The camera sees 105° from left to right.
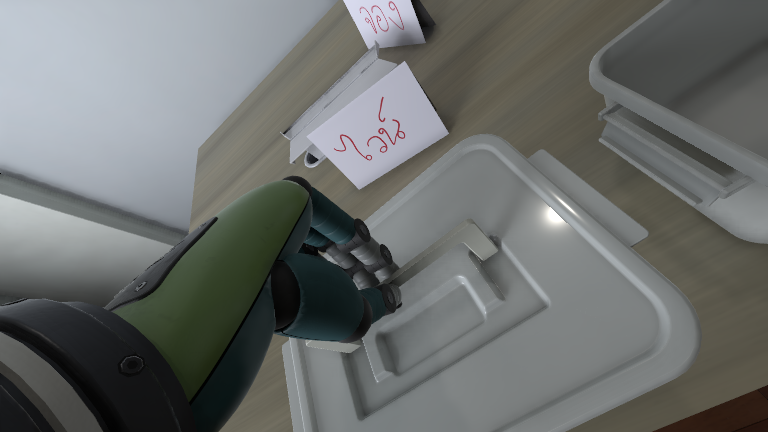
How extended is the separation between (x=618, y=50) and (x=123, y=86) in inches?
54.52

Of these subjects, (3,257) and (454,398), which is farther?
(3,257)

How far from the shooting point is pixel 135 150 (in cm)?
118.8

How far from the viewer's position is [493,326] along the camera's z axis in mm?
187

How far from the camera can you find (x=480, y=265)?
20.7 centimetres

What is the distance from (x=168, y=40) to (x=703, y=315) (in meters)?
1.390

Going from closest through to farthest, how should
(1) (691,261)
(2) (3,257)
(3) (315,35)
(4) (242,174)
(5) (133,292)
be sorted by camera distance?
(5) (133,292) < (1) (691,261) < (4) (242,174) < (3) (315,35) < (2) (3,257)

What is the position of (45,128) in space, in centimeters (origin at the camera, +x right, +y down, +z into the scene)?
(-118.8, -30.7, 103.8)

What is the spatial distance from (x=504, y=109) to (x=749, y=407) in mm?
892

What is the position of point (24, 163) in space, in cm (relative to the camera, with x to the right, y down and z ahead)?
(-132.8, -19.4, 109.2)

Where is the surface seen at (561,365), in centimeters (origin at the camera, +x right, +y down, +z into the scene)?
(9.4, 7.9, 15.7)

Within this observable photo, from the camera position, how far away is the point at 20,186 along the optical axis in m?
1.112

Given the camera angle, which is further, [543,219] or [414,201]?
[414,201]

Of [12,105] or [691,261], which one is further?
[12,105]

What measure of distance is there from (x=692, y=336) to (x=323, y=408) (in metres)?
0.228

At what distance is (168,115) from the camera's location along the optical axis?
1138 millimetres

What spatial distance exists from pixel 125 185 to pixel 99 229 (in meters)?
0.221

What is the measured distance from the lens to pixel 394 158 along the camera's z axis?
0.489 metres

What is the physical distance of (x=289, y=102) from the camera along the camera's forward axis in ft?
2.779

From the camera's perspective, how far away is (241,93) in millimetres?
1169

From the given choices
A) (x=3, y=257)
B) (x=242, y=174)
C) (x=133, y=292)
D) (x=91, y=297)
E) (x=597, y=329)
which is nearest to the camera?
(x=133, y=292)

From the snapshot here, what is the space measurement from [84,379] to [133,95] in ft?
4.568

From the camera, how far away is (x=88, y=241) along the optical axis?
129.9 centimetres
